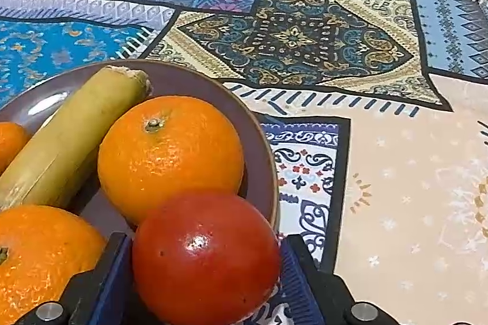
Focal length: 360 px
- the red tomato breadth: 4.6 centimeters.
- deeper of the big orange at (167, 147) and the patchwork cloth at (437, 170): The patchwork cloth.
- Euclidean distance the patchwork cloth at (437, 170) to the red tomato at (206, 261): 15.0 centimeters.
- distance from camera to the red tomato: 9.8 centimeters.
